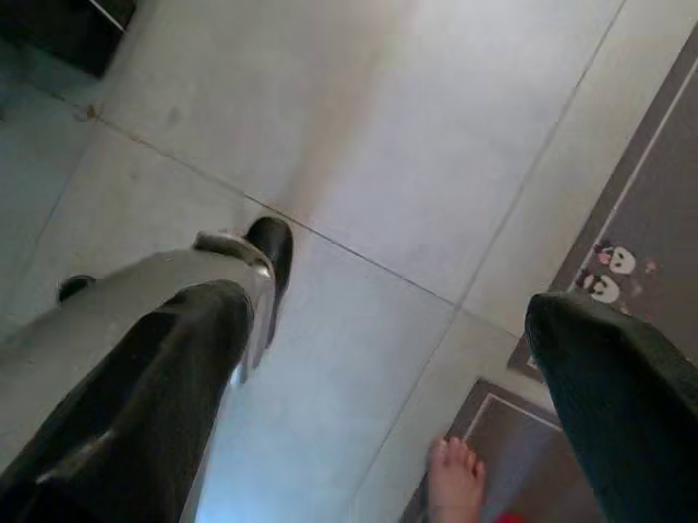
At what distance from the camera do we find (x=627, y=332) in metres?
0.073

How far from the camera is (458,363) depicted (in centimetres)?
68.0

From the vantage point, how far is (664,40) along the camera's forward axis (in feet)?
2.009

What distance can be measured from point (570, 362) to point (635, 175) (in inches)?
26.53

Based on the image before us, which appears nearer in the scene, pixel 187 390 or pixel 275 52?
pixel 187 390

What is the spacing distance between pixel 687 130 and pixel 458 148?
324 mm

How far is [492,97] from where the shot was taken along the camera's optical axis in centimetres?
61.9

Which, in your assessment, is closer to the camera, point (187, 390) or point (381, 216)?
point (187, 390)

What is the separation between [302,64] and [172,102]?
0.190m

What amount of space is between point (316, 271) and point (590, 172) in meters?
0.425

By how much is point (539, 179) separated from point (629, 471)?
0.634m

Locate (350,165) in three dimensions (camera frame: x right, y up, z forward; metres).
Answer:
(0.002, 0.135, 0.635)

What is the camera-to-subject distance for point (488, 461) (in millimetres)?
694

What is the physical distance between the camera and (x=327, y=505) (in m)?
0.695

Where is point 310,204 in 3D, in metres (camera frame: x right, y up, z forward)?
(-0.057, 0.079, 0.643)

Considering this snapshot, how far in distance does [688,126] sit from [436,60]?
0.370 m

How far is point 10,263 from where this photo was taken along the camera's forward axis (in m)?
0.648

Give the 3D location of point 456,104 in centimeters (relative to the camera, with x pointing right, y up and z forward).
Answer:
(15.1, 21.8, 61.9)

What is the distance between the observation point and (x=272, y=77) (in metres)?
0.619

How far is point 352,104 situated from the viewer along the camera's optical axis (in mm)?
622

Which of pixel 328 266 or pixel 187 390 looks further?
pixel 328 266
